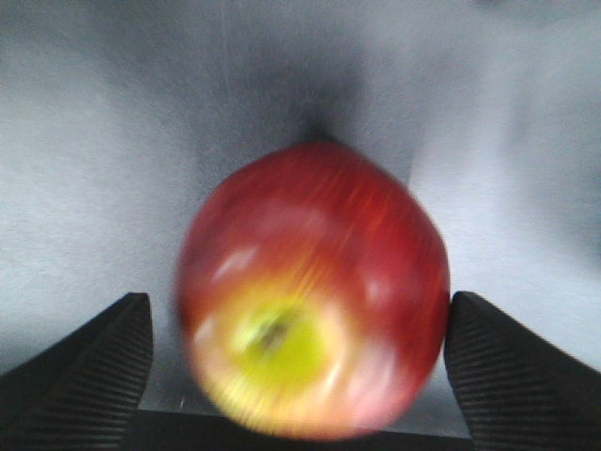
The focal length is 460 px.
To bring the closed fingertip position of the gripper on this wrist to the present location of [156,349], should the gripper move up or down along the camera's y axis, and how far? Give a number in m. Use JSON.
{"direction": "down", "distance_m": 0.028}

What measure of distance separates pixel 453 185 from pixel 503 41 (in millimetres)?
49

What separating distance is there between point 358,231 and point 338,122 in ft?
0.229

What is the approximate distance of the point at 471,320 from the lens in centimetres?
10.8

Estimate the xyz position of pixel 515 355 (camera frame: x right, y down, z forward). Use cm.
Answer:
(4.1, 2.6, 9.1)

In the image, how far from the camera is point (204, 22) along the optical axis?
15.5cm

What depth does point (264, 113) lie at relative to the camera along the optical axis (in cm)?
16.5

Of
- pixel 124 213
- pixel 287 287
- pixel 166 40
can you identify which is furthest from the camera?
pixel 124 213

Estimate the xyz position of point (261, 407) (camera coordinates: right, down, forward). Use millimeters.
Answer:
(-9, 44, 111)

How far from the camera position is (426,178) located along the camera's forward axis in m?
0.169

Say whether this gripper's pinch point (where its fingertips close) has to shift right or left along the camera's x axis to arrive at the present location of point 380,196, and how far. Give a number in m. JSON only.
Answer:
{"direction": "right", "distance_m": 0.019}

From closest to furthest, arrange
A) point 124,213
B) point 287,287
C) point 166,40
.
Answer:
point 287,287
point 166,40
point 124,213

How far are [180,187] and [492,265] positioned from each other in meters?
0.121

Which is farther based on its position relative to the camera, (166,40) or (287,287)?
(166,40)

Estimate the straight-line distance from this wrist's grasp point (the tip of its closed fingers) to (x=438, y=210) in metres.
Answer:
0.079

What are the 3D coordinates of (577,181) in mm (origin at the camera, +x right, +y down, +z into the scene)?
(95, -12, 165)

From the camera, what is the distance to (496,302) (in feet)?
0.605

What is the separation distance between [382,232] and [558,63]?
0.094m

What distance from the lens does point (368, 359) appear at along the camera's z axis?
0.335 ft

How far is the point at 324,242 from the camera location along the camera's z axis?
10.2 cm

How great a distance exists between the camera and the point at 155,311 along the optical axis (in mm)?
199

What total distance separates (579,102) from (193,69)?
12.8cm

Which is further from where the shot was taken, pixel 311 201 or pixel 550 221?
pixel 550 221

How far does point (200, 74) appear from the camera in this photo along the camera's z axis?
16.2 centimetres

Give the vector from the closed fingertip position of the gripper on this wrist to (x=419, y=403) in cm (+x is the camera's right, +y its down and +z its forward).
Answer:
(5.1, 5.1, 8.7)

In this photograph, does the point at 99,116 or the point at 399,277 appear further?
the point at 99,116
